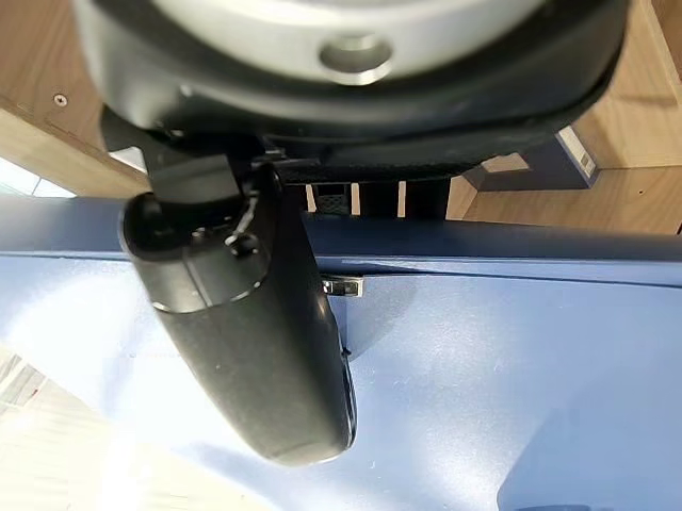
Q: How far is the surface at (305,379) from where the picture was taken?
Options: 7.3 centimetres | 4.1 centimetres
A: 7.3 centimetres
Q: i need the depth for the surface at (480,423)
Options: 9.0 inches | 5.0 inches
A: 5.0 inches
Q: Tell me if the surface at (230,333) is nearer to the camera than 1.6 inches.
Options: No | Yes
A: No
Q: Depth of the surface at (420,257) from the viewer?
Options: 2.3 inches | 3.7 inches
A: 3.7 inches
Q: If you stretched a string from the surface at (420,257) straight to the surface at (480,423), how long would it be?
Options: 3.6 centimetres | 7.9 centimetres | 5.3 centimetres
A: 7.9 centimetres
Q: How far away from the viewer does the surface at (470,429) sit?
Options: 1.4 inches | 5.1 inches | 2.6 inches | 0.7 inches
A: 5.1 inches
